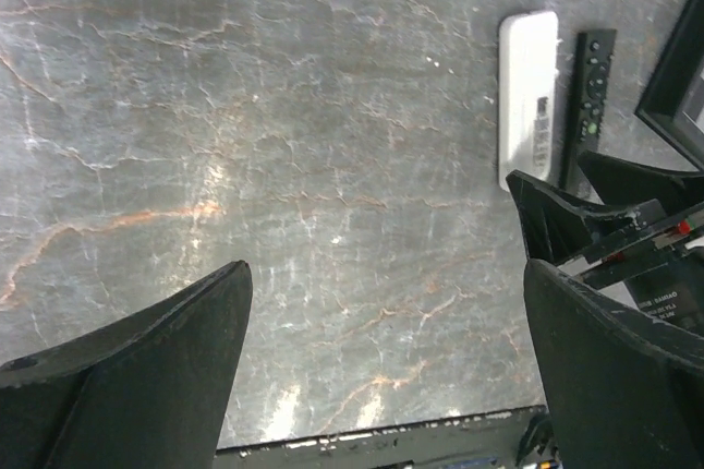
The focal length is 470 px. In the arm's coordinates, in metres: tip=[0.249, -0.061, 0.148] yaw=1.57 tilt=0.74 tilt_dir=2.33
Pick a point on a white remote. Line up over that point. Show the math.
White remote: pixel (528, 76)
Where the gripper would land: (244, 161)
Offset right in the picture ≈ 0.201 m
Offset up in the picture ≈ 0.031 m
Picture right, in the arm's axes = (cos(yaw), sin(yaw)) = (cos(1.57), sin(1.57)) = (0.001, 1.000)
Picture up, in the arm's axes = (-sin(yaw), cos(yaw)) = (-1.000, 0.001)
Move = offset right × picture right + offset up × picture up = 0.201 × (0.001, 1.000) + 0.031 × (-1.000, 0.001) = (-0.031, 0.201) m
Target = tip + move = (0.249, -0.061) + (-0.031, 0.201) = (0.218, 0.140) m
Distance to move = √((-0.031)² + 0.201²) = 0.203 m
Lined up before moving (within 0.02 m)? 0.203 ≥ 0.02, so no
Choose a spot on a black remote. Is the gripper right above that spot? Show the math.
Black remote: pixel (594, 40)
Where the gripper would land: (244, 161)
Offset right in the picture ≈ 0.277 m
Offset up in the picture ≈ 0.053 m
Picture right, in the arm's axes = (cos(yaw), sin(yaw)) = (cos(1.57), sin(1.57)) = (0.001, 1.000)
Picture up, in the arm's axes = (-sin(yaw), cos(yaw)) = (-1.000, 0.001)
Move = offset right × picture right + offset up × picture up = 0.277 × (0.001, 1.000) + 0.053 × (-1.000, 0.001) = (-0.053, 0.277) m
Target = tip + move = (0.249, -0.061) + (-0.053, 0.277) = (0.196, 0.216) m
Distance to move = √((-0.053)² + 0.277²) = 0.282 m
Lined up (within 0.02 m)? 0.282 ≥ 0.02, so no
